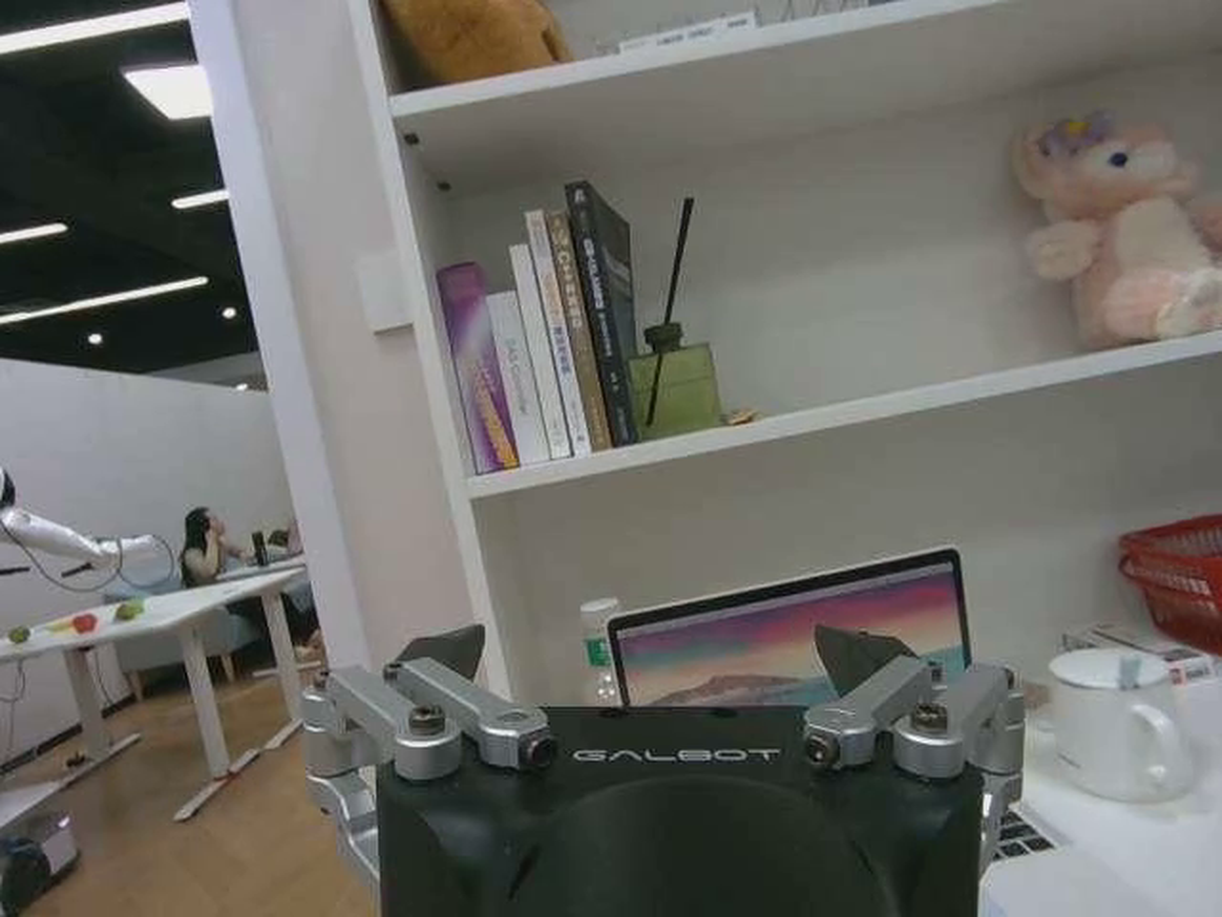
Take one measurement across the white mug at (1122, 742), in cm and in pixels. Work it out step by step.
Real span ≈ 11.7 cm
Endpoints: (1108, 650), (1131, 801)
Apparent span = √((1131 − 1108)² + (801 − 650)²) = 153 px
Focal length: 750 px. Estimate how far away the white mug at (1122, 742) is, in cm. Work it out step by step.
Distance from the camera = focal length × real span ÷ apparent span = 750 × 11.7 ÷ 153 = 57.4 cm
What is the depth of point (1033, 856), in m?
0.535
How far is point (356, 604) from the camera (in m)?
0.923
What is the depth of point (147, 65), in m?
4.145
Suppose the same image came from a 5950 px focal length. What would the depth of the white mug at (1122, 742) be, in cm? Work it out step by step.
Distance from the camera = focal length × real span ÷ apparent span = 5950 × 11.7 ÷ 153 = 455.0 cm
